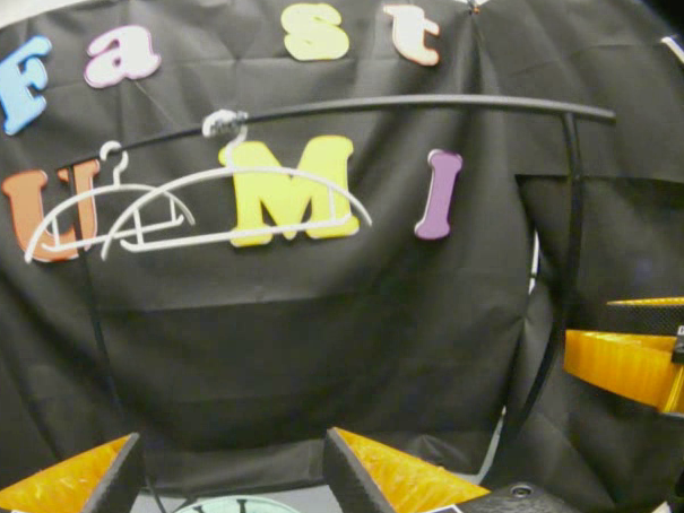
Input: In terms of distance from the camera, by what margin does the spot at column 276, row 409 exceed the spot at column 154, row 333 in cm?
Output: 14.7
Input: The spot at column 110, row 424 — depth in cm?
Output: 84.1
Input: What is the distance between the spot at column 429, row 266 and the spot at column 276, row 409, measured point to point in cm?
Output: 64.2
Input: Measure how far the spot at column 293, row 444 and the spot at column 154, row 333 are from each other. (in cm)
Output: 61.6
